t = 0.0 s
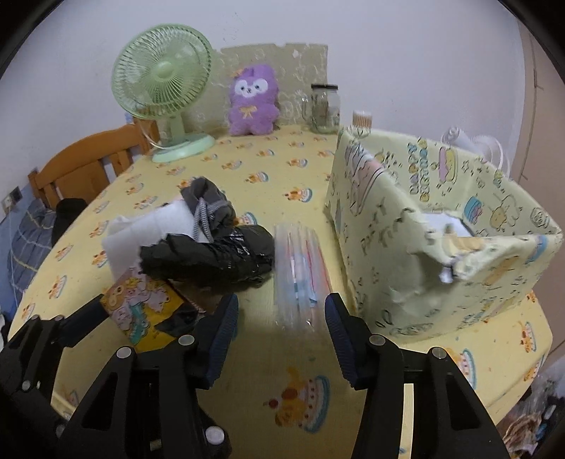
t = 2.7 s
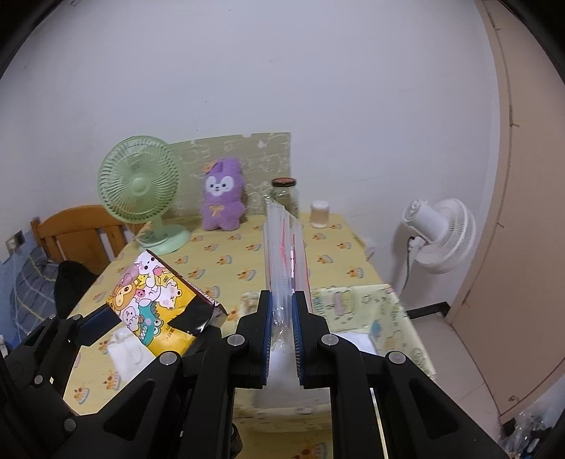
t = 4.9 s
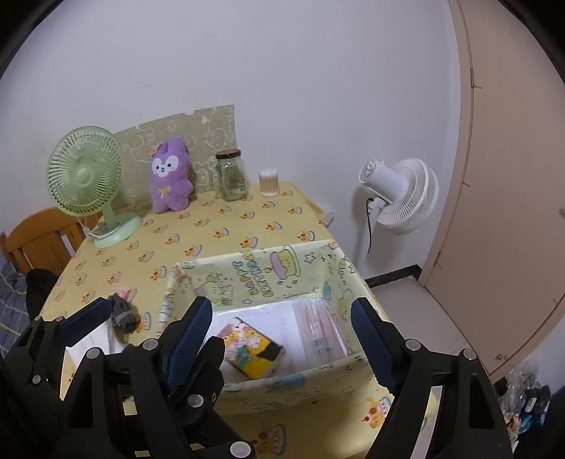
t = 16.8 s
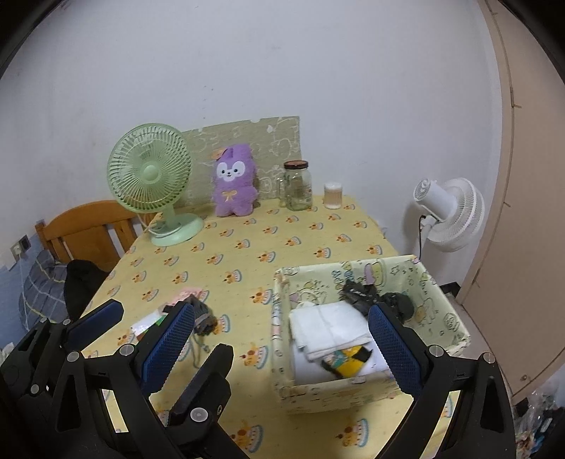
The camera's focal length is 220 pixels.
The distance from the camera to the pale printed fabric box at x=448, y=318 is 17 centimeters.
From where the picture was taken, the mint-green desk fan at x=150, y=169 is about 40 centimeters away.
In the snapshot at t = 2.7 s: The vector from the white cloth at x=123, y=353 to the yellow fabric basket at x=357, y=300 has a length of 34 centimeters.
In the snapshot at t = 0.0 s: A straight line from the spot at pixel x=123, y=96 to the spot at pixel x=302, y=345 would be 50 centimeters long.
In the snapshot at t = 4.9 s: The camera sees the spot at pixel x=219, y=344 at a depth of 11 centimeters.
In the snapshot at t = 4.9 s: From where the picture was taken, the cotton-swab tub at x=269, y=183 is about 61 centimeters away.
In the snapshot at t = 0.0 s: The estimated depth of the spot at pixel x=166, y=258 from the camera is 12 centimeters.
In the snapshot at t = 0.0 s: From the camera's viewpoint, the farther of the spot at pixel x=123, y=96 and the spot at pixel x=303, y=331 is the spot at pixel x=123, y=96.
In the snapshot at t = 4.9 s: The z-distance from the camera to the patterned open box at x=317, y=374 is 13 centimeters.
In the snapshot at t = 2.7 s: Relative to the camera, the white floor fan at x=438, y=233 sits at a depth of 60 centimeters.
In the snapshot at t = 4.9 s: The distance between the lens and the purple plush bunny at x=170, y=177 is 55 centimeters.
